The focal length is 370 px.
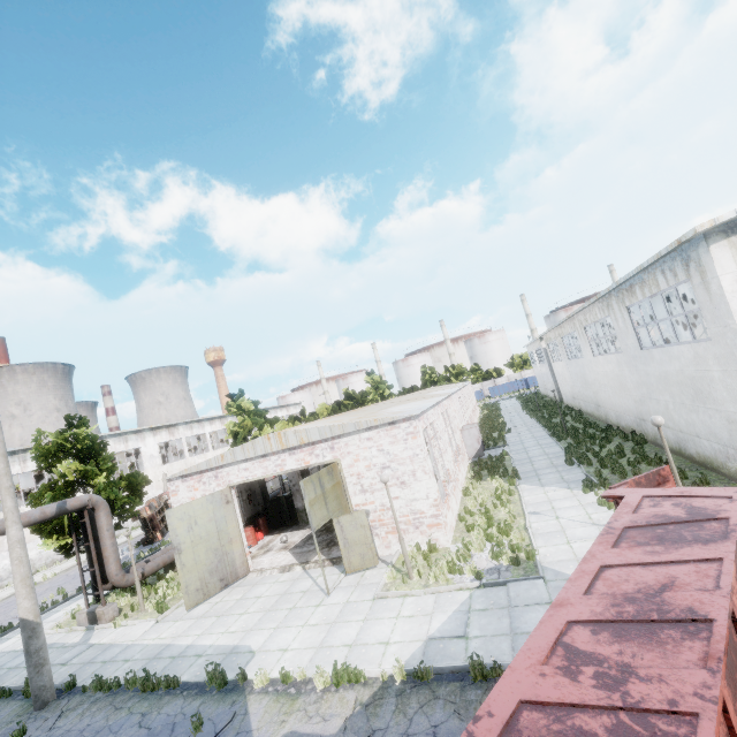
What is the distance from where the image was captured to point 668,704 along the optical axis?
8.91 feet

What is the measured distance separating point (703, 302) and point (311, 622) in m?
15.4

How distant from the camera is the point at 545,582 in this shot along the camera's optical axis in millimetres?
9922

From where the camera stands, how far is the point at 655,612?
3.62 meters

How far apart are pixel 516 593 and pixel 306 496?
687cm

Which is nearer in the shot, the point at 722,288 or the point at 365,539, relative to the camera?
the point at 722,288

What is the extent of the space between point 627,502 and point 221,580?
15.4 metres

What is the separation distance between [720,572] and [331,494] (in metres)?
11.6

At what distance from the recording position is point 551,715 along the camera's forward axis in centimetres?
291

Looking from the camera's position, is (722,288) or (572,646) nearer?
(572,646)

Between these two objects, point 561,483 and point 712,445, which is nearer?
point 712,445

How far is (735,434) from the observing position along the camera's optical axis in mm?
11734

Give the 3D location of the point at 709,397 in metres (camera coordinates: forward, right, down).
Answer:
(12.51, 11.59, 1.00)

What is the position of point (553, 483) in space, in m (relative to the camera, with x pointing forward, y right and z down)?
(17.30, 8.68, 5.38)

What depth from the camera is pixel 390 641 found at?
30.3 feet

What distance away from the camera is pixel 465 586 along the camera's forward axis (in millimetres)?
10609

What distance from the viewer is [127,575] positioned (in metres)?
16.7

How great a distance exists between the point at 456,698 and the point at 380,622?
11.3 ft

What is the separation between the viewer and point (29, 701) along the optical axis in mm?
11070

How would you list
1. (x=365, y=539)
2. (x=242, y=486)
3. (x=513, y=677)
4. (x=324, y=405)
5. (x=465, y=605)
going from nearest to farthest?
(x=513, y=677) < (x=465, y=605) < (x=365, y=539) < (x=242, y=486) < (x=324, y=405)

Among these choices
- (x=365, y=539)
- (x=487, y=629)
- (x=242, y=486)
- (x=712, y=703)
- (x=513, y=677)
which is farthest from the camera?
(x=242, y=486)

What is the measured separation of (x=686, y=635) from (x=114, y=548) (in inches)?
794

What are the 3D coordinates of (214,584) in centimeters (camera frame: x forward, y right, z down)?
(1511, -630, 885)
